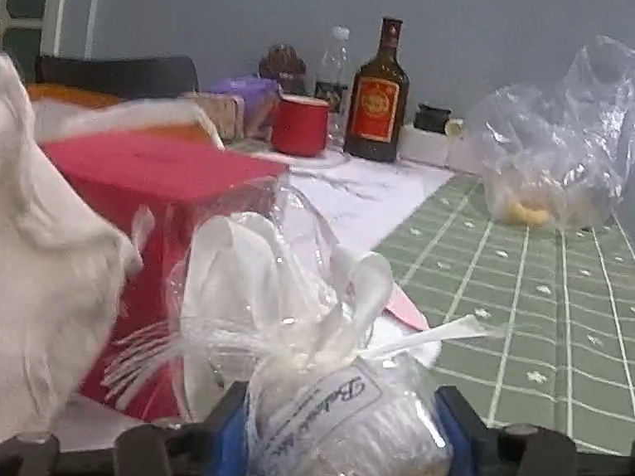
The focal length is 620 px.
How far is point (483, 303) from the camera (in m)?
0.505
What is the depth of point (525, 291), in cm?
55.2
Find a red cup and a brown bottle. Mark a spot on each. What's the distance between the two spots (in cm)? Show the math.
Red cup: at (298, 118), depth ~ 96.0 cm
Brown bottle: at (377, 106), depth ~ 102.9 cm
Difference in the image plane ~ 13.2 cm
Depth difference = 102.9 - 96.0 = 6.9 cm
Total distance = sqrt(difference in the image plane**2 + depth difference**2) = sqrt(13.2**2 + 6.9**2) = 14.9 cm
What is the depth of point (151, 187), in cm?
25.0
